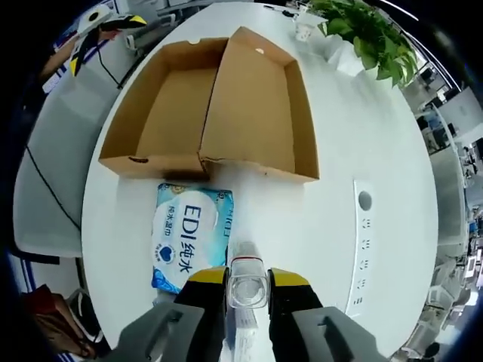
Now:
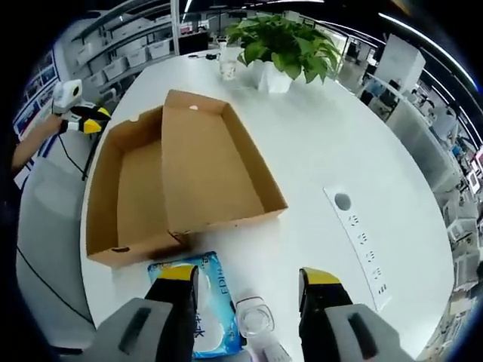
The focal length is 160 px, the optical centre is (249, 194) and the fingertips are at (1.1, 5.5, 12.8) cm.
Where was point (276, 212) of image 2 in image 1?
[306, 178]
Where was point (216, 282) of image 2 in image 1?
[222, 221]
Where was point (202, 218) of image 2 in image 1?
[237, 153]
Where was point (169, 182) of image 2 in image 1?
[213, 107]
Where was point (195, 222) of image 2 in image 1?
[228, 153]
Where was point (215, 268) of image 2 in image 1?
[227, 208]
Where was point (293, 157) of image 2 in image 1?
[339, 136]
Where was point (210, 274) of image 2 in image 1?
[220, 212]
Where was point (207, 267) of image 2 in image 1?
[220, 203]
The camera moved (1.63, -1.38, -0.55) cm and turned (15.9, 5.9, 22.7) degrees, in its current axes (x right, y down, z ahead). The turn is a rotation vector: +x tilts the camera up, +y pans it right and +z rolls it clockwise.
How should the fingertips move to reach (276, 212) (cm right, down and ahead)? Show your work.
Match in image 1: (306, 178)
Lens distortion: too large to triangulate
Estimated depth ≈ 22.1 cm
Right of the camera ≈ 3.9 cm
Down from the camera ≈ 2.5 cm
From the fingertips = (right, down, depth) − fingertips = (3.9, 2.5, 22.1) − (1.1, 5.5, 12.8) = (2.8, -3.0, 9.3) cm
Between the fingers? no
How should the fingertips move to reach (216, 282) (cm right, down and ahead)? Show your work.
Match in image 1: (222, 221)
Lens distortion: too large to triangulate
Estimated depth ≈ 16.8 cm
Right of the camera ≈ -4.0 cm
Down from the camera ≈ 10.6 cm
From the fingertips = (right, down, depth) − fingertips = (-4.0, 10.6, 16.8) − (1.1, 5.5, 12.8) = (-5.1, 5.1, 4.0) cm
Between the fingers? no
